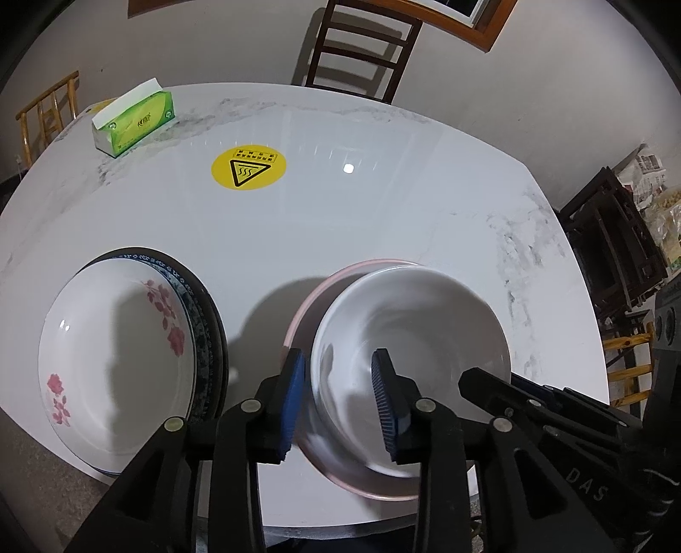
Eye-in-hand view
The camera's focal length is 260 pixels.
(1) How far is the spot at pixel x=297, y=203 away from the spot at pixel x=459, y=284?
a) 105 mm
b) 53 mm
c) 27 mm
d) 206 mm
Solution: d) 206 mm
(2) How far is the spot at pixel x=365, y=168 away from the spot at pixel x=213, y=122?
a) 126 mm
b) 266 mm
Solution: b) 266 mm
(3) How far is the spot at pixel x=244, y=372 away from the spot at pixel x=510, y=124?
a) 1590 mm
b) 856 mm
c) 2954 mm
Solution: a) 1590 mm
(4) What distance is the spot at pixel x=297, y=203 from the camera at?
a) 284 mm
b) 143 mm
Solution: a) 284 mm
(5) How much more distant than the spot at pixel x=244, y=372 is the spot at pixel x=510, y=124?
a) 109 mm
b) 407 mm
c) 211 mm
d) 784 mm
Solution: d) 784 mm
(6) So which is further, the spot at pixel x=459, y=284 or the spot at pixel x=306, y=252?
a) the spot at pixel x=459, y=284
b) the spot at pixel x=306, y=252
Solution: b) the spot at pixel x=306, y=252
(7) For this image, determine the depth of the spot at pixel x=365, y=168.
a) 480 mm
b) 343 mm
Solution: b) 343 mm
